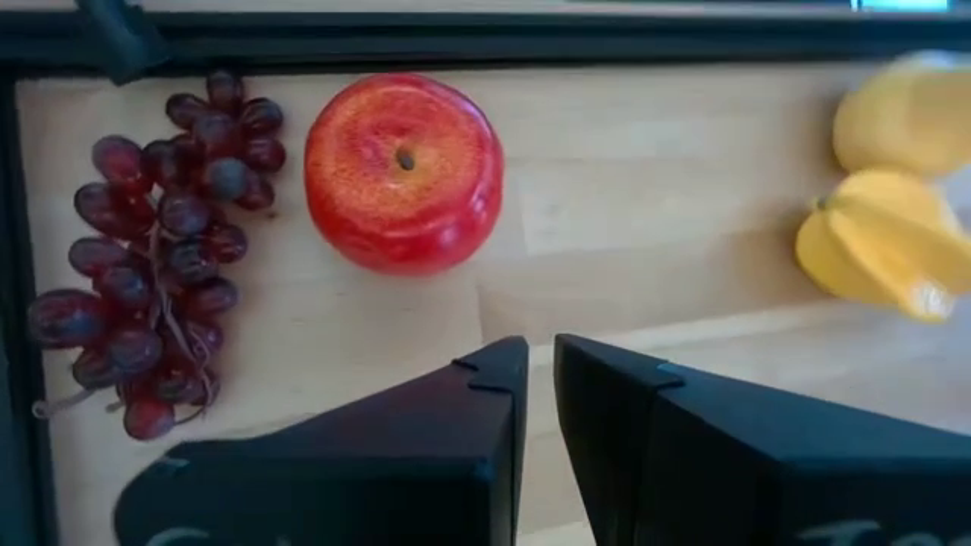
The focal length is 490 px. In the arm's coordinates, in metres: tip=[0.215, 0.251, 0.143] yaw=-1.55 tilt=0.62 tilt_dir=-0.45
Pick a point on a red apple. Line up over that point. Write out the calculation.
Red apple: pixel (402, 158)
Going straight down, the gripper lands at: (534, 362)
Offset right in the image ≈ -0.022 m
Offset up in the image ≈ 0.073 m
Image right, in the arm's axes = (cos(yaw), sin(yaw)) = (cos(-1.55), sin(-1.55)) = (0.021, -1.000)
Image up, in the arm's axes = (-sin(yaw), cos(yaw)) = (1.000, 0.021)
Move = offset right × image right + offset up × image up = -0.022 × (0.021, -1.000) + 0.073 × (1.000, 0.021) = (0.073, 0.024) m
New position = tip + move = (0.215, 0.251) + (0.073, 0.024) = (0.288, 0.275) m
Distance to move = √(0.073² + 0.024²) = 0.077 m
Lined up before the move (within 0.02 m)? 0.077 ≥ 0.02, so no
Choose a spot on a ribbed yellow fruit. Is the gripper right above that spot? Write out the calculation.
Ribbed yellow fruit: pixel (882, 240)
Going straight down, the gripper lands at: (534, 362)
Offset right in the image ≈ 0.222 m
Offset up in the image ≈ 0.064 m
Image right, in the arm's axes = (cos(yaw), sin(yaw)) = (cos(-1.55), sin(-1.55)) = (0.021, -1.000)
Image up, in the arm's axes = (-sin(yaw), cos(yaw)) = (1.000, 0.021)
Move = offset right × image right + offset up × image up = 0.222 × (0.021, -1.000) + 0.064 × (1.000, 0.021) = (0.069, -0.221) m
New position = tip + move = (0.215, 0.251) + (0.069, -0.221) = (0.284, 0.030) m
Distance to move = √(0.069² + (-0.221)²) = 0.232 m
Lined up (within 0.02 m)? 0.232 ≥ 0.02, so no
